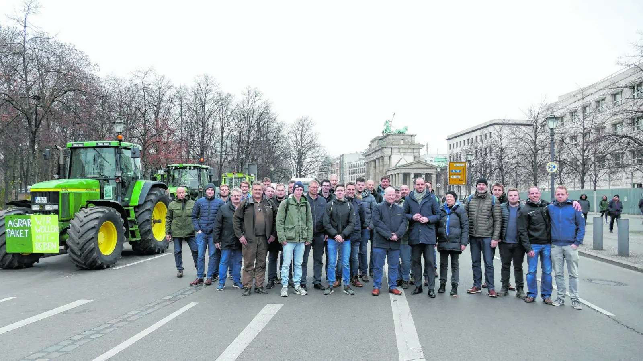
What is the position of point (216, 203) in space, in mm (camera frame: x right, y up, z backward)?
(-2099, -462, -9188)

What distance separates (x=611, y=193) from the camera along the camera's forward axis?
3688 centimetres

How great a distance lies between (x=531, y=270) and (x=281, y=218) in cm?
429

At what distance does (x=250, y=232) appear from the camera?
26.7 feet

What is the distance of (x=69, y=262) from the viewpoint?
38.2 ft

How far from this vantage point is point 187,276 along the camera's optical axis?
966 centimetres

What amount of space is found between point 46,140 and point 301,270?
31639 mm

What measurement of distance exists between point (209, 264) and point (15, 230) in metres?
4.57

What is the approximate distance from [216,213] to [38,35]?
19.5m

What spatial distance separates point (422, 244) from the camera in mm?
8219

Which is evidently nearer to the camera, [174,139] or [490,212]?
[490,212]

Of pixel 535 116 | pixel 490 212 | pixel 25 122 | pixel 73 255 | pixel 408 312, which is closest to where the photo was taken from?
pixel 408 312

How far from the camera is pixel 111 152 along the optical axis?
40.0 feet

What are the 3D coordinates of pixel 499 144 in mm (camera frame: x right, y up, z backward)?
(19353, 3949, -49938)

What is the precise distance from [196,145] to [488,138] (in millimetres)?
47145

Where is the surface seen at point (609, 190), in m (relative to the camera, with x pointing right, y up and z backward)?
(23.02, -0.79, -36.72)

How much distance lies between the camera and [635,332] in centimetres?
591

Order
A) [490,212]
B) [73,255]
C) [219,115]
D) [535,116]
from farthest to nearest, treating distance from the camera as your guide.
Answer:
[219,115]
[535,116]
[73,255]
[490,212]

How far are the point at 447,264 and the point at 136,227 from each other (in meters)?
8.49

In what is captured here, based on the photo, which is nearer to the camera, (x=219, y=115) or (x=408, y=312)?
(x=408, y=312)

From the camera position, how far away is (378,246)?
8180 millimetres

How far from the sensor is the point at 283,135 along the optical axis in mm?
65500
